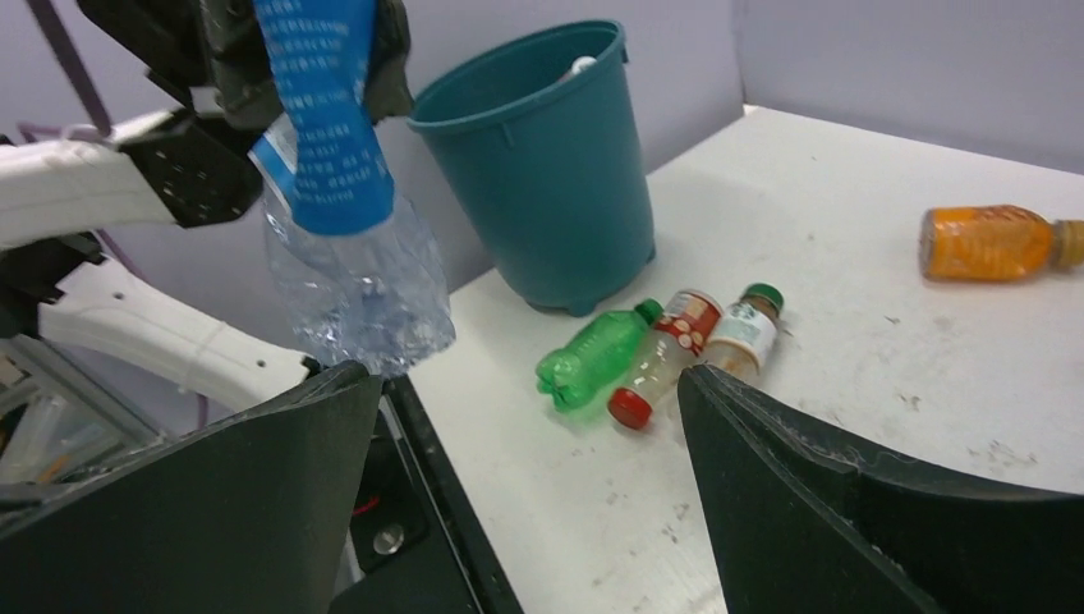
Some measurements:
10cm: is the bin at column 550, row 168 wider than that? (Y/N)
Y
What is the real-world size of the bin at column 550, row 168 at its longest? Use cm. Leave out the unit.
31.5
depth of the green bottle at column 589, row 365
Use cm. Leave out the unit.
53.5
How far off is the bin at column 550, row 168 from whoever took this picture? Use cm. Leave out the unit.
51.9
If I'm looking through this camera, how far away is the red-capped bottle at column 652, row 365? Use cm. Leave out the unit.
52.4
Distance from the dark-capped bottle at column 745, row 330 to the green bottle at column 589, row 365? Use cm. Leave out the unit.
14.6
